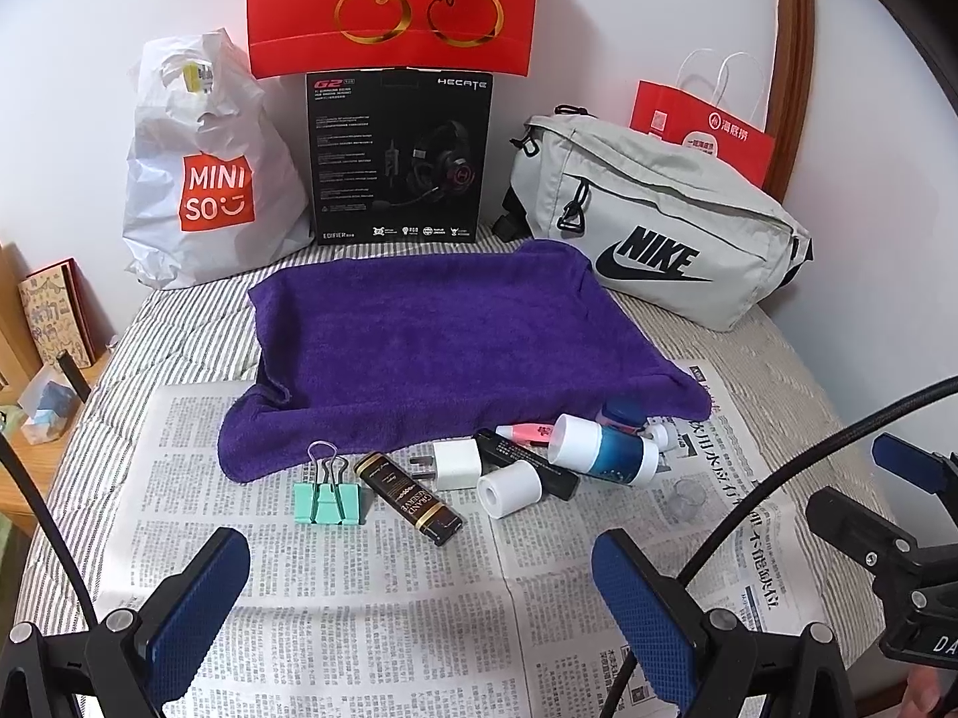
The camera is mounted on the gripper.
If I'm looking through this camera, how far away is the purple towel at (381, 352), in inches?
The purple towel at (381, 352) sits about 13.9 in away.
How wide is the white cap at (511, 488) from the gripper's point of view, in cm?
Somewhere near 2.8 cm.
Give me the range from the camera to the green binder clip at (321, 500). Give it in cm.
I'd estimate 24.6 cm.
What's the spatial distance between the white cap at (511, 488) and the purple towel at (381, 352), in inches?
roughly 6.8 in
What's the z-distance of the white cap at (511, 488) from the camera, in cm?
It's roughly 24.3 cm from the lens.
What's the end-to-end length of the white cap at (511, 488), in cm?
Roughly 4.0 cm.
